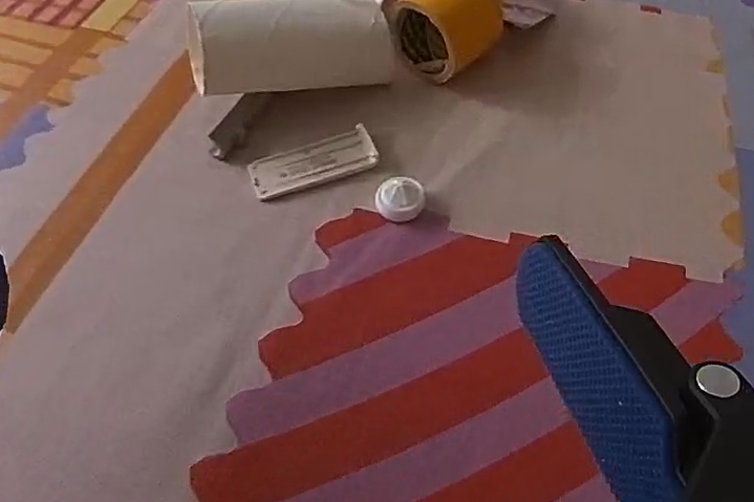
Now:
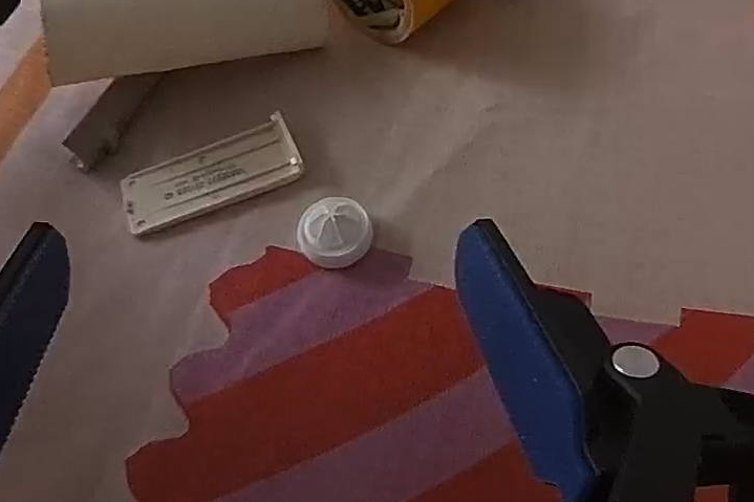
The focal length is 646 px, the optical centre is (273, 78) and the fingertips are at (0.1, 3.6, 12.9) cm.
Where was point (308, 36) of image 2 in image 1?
[381, 75]
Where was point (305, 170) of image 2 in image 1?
[379, 160]
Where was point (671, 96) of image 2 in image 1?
[632, 125]
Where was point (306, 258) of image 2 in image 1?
[381, 215]
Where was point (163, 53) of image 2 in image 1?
[281, 79]
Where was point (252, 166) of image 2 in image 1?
[342, 157]
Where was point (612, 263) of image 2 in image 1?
[585, 227]
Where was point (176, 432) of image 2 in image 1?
[294, 322]
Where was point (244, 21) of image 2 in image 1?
[338, 61]
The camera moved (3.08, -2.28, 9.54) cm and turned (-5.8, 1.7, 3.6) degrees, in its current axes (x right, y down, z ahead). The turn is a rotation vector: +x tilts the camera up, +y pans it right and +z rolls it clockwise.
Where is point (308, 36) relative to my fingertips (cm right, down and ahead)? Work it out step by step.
Match in image 1: (381, 75)
Lens distortion: small
With the camera's turn undone = (381, 75) rotated by (5.8, -1.7, -3.6) degrees = (360, 3)
Parallax in x = 360 - 308 = 52 px
Pixels from centre = 360 - 273 = 87 px
Depth = (focal length × move right - pixels from centre × move ahead) / parallax = (646 × 3.08 - 87 × 9.54) / 52 = (1989.68 - 829.98) / 52 = 1159.7 / 52 = 22.3 cm
Right of the camera = (x - centre x) × depth / focal length = (308 - 273) × 22.3 / 646 = 1.2 cm
Down from the camera = (y - centre y) × depth / focal length = (36 - 78) × 22.3 / 646 = -1.4 cm
From the fingertips = (right, down, depth) - fingertips = (1.2, -1.4, 22.3) - (0.1, 3.6, 12.9) = (1.1, -5.0, 9.4) cm
Between the fingers? no
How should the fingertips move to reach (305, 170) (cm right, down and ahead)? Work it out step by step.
Match in image 1: (379, 160)
Lens distortion: small
With the camera's turn undone = (379, 160) rotated by (5.8, -1.7, -3.6) degrees = (362, 88)
Parallax in y = 88 - 170 = -82 px
Pixels from centre = 88 - 78 = 10 px
Depth = (focal length × move down - pixels from centre × move ahead) / parallax = (646 × (-2.28) - 10 × 9.54) / (-82) = (-1472.88 - 95.4) / (-82) = -1568.28 / (-82) = 19.1 cm
Right of the camera = (x - centre x) × depth / focal length = (305 - 273) × 19.1 / 646 = 0.9 cm
Down from the camera = (y - centre y) × depth / focal length = (170 - 78) × 19.1 / 646 = 2.7 cm
From the fingertips = (right, down, depth) - fingertips = (0.9, 2.7, 19.1) - (0.1, 3.6, 12.9) = (0.8, -0.9, 6.2) cm
Between the fingers? no
